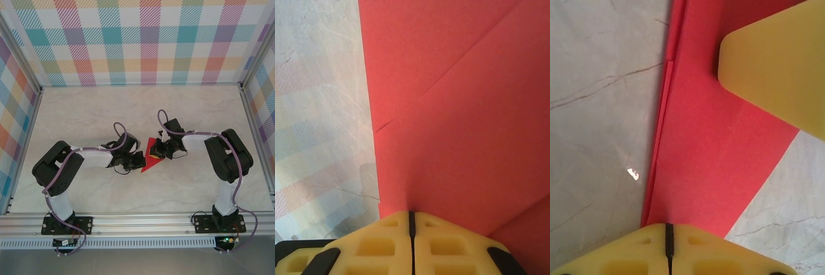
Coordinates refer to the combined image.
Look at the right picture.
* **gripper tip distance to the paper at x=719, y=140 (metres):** 0.03
